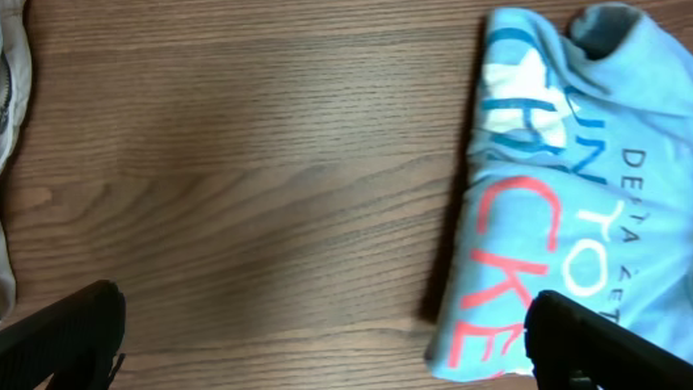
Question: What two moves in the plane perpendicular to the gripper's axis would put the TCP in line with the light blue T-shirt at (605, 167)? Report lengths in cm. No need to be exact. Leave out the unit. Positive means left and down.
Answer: -19, 6

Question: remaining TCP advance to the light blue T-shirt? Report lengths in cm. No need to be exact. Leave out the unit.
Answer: 19

